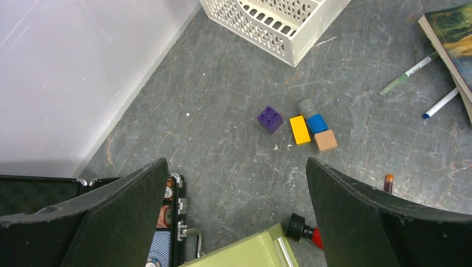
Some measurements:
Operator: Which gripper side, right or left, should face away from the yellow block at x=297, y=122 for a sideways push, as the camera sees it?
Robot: left
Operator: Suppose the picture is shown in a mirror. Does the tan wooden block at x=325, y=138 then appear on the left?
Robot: yes
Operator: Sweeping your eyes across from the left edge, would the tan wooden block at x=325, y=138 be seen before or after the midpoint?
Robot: after
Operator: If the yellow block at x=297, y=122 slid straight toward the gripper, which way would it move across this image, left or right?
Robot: left
